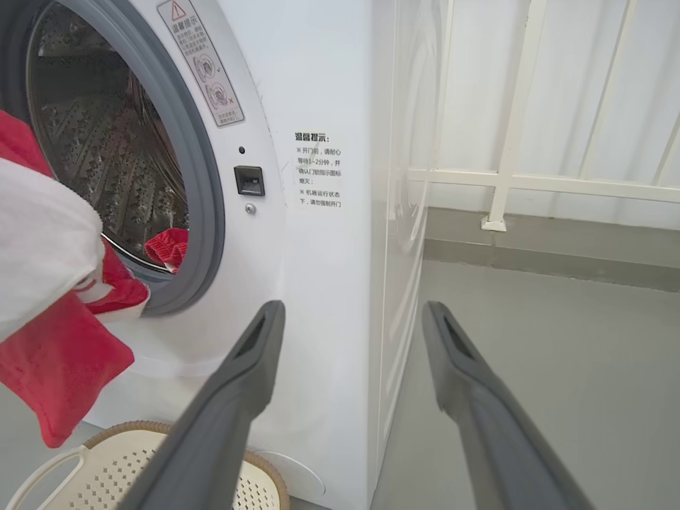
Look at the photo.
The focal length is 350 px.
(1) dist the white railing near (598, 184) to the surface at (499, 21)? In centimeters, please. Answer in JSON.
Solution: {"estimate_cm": 49.5}
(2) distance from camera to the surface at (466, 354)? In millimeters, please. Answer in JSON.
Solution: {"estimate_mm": 81}
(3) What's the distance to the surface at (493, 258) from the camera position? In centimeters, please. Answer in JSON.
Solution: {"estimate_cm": 94.6}
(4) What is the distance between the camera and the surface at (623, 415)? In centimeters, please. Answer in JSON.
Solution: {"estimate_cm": 56.0}
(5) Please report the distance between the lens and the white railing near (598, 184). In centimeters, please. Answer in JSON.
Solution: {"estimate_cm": 91.0}
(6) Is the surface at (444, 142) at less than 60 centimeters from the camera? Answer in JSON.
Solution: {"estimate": false}
